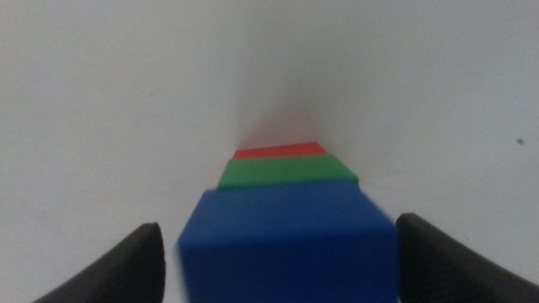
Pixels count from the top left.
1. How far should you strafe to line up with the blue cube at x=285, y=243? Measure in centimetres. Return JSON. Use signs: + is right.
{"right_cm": 0.1}
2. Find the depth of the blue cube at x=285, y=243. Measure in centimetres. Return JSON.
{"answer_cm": 12.2}
